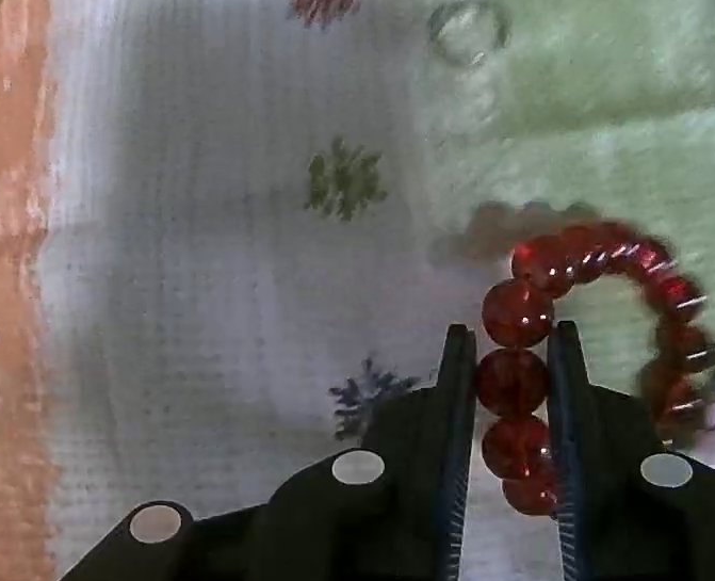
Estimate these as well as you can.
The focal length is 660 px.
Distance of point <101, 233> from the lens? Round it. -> About 17 cm
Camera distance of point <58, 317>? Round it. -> About 17 cm
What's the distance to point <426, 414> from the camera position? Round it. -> About 10 cm
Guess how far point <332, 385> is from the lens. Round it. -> About 16 cm
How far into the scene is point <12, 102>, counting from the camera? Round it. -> About 19 cm
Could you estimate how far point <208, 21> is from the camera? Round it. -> About 18 cm
